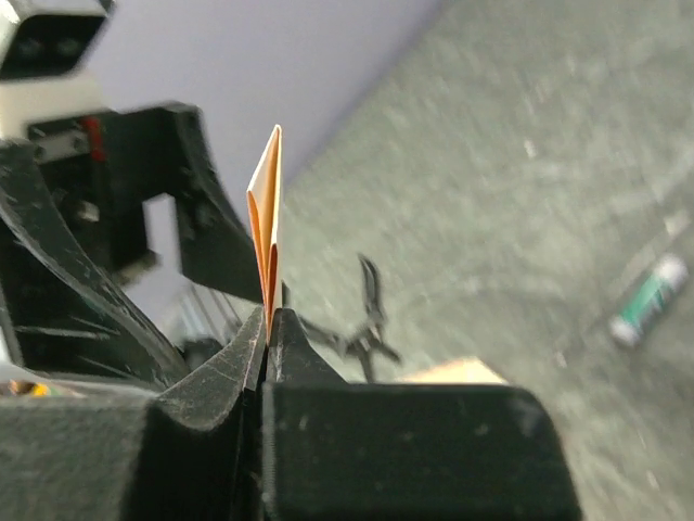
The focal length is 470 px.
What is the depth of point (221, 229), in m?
0.258
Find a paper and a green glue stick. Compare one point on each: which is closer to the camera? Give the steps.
Paper: at (264, 187), depth ≈ 15.5 cm
Green glue stick: at (628, 326), depth ≈ 41.7 cm
Comparison: 15.5 < 41.7
Answer: paper
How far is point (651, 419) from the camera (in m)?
0.382
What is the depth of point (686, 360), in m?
0.385
